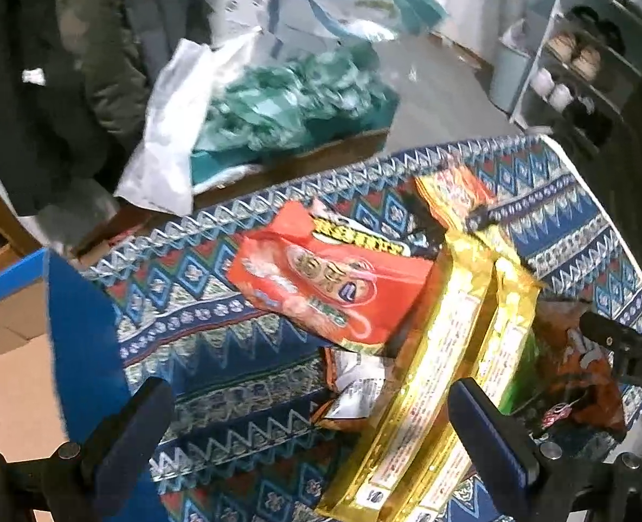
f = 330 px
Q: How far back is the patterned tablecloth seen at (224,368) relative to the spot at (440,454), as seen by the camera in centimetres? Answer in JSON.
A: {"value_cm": 7.2}
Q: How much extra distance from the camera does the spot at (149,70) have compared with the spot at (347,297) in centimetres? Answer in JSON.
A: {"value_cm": 12.0}
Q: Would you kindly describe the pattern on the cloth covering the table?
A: It has bands of zigzags, diamonds and other geometric shapes, mostly in blue and white with some red and green.
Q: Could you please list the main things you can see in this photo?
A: Snack packets, patterned cloth, blue box, shoes on a rack, clothes, plastic bags, black grippers
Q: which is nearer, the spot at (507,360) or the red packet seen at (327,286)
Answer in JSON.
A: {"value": "spot at (507,360)"}
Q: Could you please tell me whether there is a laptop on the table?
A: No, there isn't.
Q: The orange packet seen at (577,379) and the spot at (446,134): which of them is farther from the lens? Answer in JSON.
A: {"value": "spot at (446,134)"}
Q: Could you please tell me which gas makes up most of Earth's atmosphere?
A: Nitrogen
